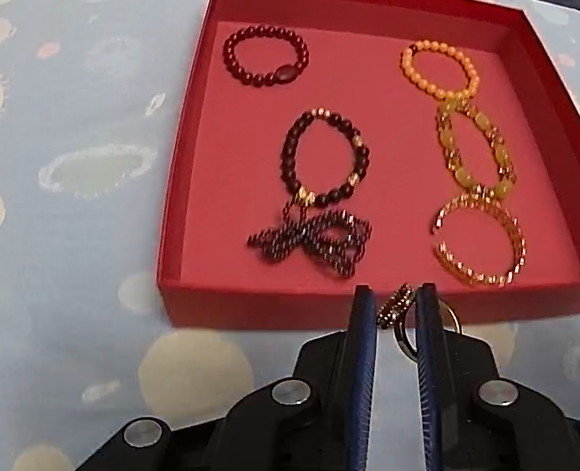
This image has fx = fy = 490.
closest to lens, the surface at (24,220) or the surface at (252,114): the surface at (24,220)
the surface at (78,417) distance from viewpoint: 7.9 inches
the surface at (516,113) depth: 12.8 inches
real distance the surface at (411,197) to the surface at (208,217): 4.6 inches
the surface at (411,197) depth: 10.9 inches
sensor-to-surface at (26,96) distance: 11.3 inches
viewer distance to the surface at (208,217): 10.1 inches
